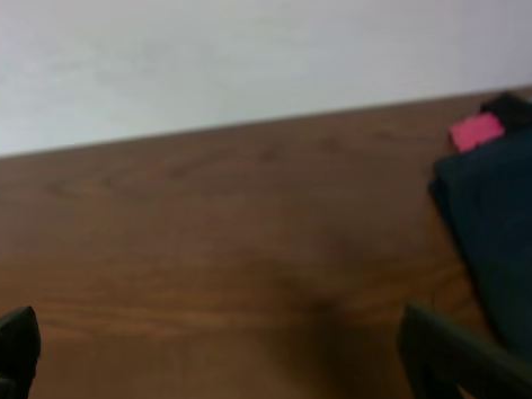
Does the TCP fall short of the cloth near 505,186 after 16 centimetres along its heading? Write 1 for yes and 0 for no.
1
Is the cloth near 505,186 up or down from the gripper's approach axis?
It's down in the gripper's frame.
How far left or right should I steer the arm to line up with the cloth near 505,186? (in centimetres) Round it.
Maybe 28 centimetres to the right.
